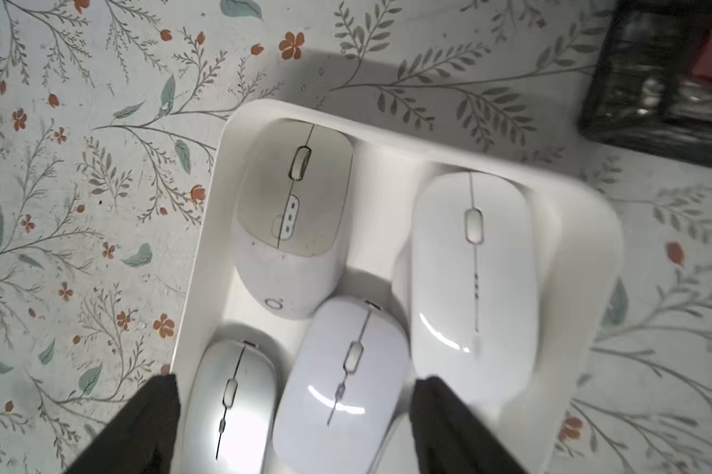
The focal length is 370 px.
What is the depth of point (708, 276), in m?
0.17
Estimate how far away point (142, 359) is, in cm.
27.6
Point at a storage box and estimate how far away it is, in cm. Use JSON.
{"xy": [574, 267], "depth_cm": 16.6}
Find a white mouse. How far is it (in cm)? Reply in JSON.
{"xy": [474, 285], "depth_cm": 17.4}
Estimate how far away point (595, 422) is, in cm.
18.7
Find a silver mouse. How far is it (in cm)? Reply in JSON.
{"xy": [234, 386], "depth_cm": 23.1}
